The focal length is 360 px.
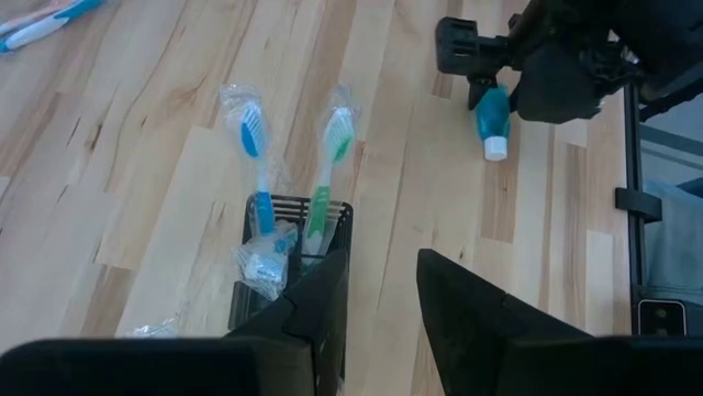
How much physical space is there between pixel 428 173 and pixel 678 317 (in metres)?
0.271

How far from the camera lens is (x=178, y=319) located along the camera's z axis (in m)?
0.308

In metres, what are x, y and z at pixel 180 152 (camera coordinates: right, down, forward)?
(-0.170, -0.048, 0.347)

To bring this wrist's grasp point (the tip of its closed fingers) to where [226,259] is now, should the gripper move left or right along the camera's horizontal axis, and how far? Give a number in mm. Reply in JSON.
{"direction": "left", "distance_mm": 127}

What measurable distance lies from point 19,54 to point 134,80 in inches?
4.25

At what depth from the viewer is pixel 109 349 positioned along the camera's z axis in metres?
0.034

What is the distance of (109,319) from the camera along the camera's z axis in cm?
30.0

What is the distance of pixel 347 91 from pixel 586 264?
0.323m

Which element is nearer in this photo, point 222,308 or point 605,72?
point 605,72

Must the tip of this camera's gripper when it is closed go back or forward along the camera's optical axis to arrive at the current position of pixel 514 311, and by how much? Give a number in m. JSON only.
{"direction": "back", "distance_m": 0.043}

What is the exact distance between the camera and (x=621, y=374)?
3.7 centimetres

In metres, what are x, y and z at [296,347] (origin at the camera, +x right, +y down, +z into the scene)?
(-0.007, 0.019, 0.045)

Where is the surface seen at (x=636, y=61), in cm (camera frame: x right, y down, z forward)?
(19.4, -9.6, 24.1)

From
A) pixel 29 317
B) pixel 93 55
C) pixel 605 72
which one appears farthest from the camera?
pixel 93 55

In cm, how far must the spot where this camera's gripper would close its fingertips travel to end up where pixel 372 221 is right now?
25.1

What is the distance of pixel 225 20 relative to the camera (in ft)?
1.293

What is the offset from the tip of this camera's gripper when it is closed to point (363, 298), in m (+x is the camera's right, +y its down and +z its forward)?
(-0.001, 0.073, 0.229)

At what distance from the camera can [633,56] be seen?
0.795 ft

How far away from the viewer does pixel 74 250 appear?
309mm

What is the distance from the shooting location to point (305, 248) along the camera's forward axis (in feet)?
0.806

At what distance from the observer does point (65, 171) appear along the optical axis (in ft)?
1.066

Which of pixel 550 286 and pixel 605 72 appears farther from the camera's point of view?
pixel 550 286

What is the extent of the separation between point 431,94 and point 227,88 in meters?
0.225

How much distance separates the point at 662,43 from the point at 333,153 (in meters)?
0.220

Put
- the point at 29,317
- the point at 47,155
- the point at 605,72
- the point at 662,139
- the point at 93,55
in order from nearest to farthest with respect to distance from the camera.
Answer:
the point at 605,72 → the point at 29,317 → the point at 47,155 → the point at 93,55 → the point at 662,139

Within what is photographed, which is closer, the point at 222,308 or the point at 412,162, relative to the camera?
the point at 222,308

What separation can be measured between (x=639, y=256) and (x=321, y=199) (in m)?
0.391
